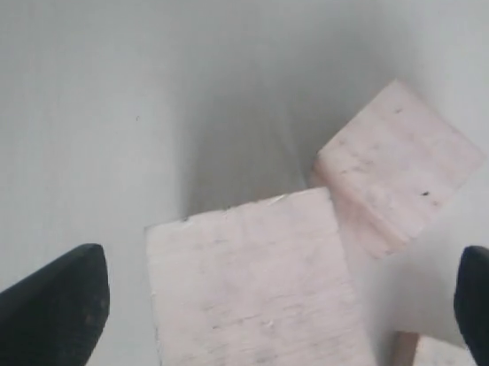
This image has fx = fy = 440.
> how much further forward from the gripper tips to the largest cube located at (256, 287)
Give it in centimetres. Answer in JSON.
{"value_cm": 4.4}
> From the jaws, how far left or right is the largest cube located at (256, 287), in centimetres? Answer in JSON. Positive means right.
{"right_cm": -0.9}
> how much up/down does the arm need to go, in the gripper frame, to face the largest cube located at (256, 287) straight on
Give it in centimetres. Answer in JSON. Use signs: + is up.
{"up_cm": -3.9}
